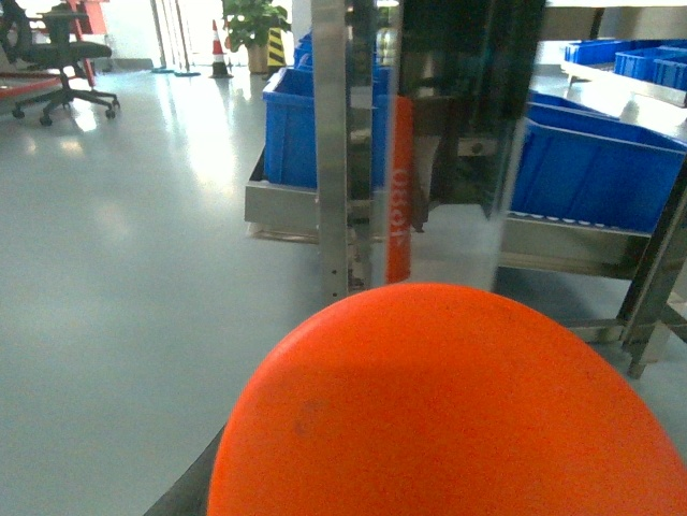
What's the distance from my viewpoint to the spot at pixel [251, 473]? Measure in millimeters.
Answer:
The camera is 65 mm from the spot at pixel [251, 473].
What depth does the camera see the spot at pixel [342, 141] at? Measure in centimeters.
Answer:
The depth is 65.8 cm.
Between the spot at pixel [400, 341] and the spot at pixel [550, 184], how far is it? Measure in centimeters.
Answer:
Roughly 88.0 cm in a straight line.
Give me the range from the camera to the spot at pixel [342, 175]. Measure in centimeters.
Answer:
It's about 68.3 cm away.
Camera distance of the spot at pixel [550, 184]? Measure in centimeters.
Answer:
84.7 cm, roughly.
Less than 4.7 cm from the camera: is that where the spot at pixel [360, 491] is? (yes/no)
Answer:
No
